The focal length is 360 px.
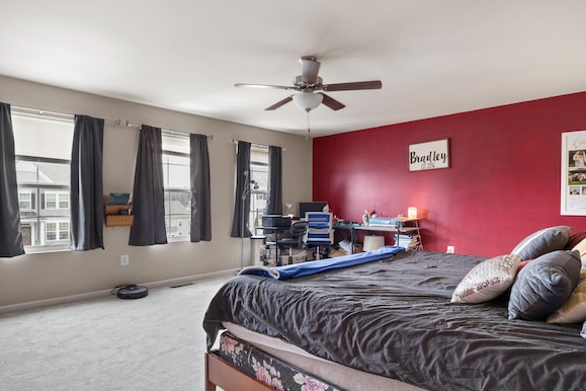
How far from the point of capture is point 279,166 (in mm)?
6267

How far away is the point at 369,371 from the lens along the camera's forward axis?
1.34 meters

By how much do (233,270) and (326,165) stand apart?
259cm

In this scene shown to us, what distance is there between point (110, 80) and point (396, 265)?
342 cm

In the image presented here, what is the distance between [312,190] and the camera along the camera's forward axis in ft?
23.0

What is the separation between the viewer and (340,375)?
1.48 meters

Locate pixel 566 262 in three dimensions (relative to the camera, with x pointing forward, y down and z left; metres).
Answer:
(1.37, 0.26, -1.06)

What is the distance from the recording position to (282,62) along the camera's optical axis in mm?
3331

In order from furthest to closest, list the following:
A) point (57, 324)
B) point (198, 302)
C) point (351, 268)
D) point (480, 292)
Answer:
point (198, 302), point (57, 324), point (351, 268), point (480, 292)

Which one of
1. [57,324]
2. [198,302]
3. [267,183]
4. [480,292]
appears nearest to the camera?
[480,292]

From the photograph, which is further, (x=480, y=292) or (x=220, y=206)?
(x=220, y=206)

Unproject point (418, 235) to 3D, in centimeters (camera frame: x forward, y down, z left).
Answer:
(536, 60, -189)

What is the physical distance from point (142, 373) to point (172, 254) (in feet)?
8.90

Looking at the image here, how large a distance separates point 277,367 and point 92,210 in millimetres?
3418

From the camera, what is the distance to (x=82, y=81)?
12.9 ft

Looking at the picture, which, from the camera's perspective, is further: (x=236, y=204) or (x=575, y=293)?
(x=236, y=204)

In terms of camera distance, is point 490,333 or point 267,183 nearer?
point 490,333

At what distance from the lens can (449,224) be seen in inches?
201

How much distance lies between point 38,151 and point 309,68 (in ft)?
10.2

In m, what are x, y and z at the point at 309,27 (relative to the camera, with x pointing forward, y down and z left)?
(2.67, -1.23, -0.12)

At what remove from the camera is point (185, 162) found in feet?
17.2

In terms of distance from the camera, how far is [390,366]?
4.21 feet

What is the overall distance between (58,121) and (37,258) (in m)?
1.53
